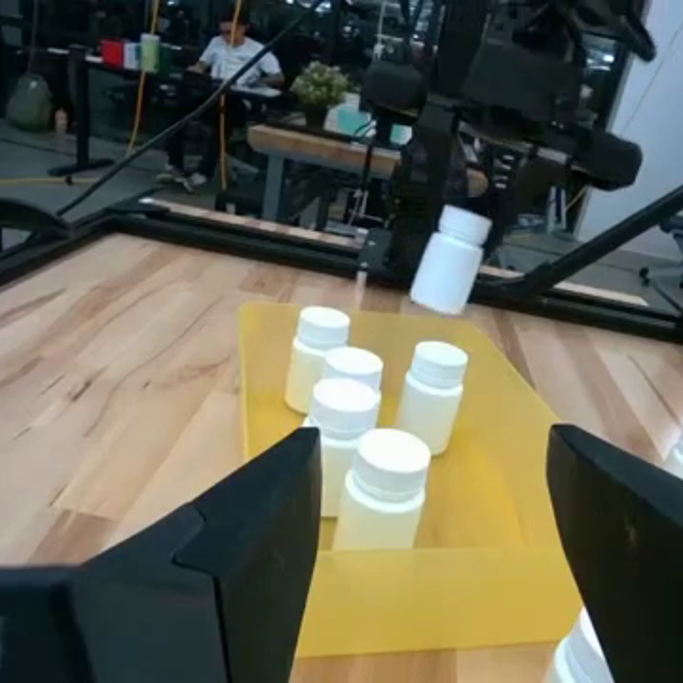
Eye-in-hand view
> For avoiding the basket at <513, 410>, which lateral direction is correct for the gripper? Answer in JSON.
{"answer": "left"}
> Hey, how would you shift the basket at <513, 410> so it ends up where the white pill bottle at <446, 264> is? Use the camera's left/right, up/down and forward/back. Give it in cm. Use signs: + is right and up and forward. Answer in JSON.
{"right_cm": -4.3, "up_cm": 9.9, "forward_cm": 1.1}
